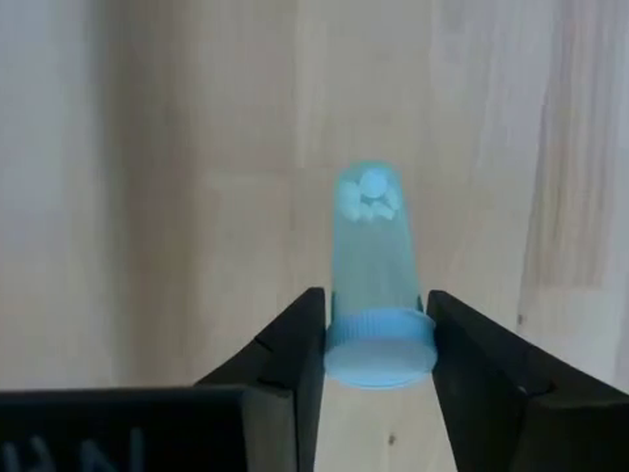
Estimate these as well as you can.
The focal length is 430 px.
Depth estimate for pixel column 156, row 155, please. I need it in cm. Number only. 16.3
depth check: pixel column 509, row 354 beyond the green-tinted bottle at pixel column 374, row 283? No.
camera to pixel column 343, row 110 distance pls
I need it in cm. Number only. 15.9
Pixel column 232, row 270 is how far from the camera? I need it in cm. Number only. 17.1
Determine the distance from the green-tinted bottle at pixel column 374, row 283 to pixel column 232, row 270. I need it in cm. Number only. 8.4
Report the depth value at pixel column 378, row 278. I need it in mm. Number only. 102
